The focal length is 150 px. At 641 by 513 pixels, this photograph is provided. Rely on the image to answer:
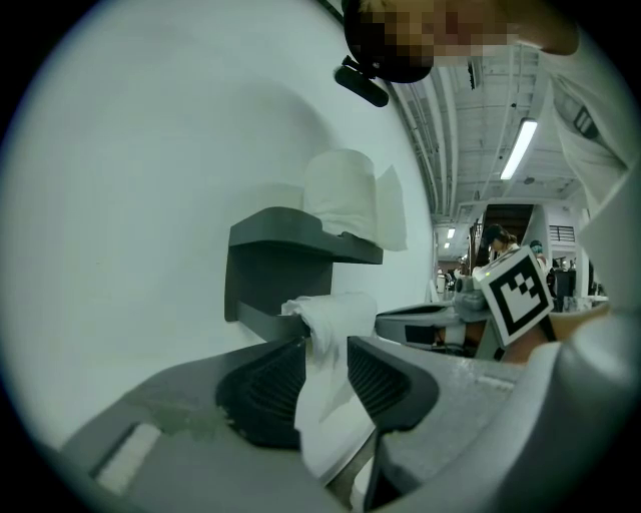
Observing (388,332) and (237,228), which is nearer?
(237,228)

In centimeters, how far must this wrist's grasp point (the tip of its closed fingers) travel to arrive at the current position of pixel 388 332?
10.7

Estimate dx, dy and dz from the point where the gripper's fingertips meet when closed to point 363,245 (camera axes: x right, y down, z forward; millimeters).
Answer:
(31, -65, 34)

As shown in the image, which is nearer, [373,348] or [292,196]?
[373,348]

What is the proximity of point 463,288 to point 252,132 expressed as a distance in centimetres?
32.7

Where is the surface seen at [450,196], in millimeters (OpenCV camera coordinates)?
(2333, -1133, 2188)

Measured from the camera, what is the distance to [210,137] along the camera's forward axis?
11.0cm

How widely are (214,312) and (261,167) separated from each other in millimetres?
169

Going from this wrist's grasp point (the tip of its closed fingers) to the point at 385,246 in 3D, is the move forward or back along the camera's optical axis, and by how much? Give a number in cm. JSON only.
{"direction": "forward", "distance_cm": 5.7}

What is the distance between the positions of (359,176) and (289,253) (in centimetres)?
12.4

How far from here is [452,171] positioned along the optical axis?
1.561m

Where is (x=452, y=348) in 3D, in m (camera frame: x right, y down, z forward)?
(0.146, 0.102, 0.125)

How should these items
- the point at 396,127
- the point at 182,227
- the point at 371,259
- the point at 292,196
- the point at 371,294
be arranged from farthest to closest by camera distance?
the point at 396,127
the point at 371,294
the point at 292,196
the point at 371,259
the point at 182,227

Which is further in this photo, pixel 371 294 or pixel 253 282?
pixel 371 294

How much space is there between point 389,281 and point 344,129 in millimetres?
479

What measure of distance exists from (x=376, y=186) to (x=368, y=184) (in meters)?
0.021

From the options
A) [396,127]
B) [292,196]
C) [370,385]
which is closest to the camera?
[370,385]

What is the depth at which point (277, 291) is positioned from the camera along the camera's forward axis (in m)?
0.184

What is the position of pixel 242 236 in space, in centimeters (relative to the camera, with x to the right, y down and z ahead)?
(-6.1, -1.6, 10.7)

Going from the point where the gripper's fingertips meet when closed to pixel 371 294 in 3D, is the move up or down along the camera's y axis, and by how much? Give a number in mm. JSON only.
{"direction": "down", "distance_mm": 44}

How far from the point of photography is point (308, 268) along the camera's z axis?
8.72 inches

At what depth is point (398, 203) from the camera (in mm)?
152

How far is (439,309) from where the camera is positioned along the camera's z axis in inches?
6.91

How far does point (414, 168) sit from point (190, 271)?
1.700 m

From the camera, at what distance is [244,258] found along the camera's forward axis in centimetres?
15.3

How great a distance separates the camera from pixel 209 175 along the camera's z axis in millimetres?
117

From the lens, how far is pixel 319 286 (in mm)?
240
